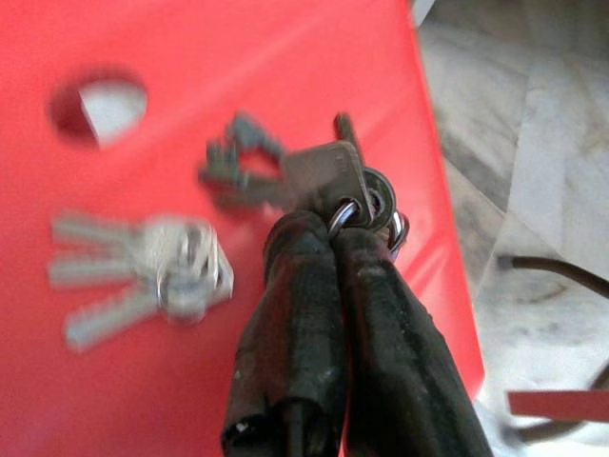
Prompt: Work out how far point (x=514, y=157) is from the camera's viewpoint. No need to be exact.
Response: 30 inches.

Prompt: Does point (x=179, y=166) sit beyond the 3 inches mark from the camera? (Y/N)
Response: Y.

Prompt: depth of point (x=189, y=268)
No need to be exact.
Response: 4 inches.

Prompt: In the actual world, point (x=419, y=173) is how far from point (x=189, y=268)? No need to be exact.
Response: 3 inches.

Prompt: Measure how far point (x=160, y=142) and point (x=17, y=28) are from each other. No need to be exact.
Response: 2 inches.

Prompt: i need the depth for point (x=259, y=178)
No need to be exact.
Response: 5 inches.

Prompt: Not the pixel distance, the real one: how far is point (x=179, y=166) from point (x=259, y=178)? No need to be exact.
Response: 1 inch.

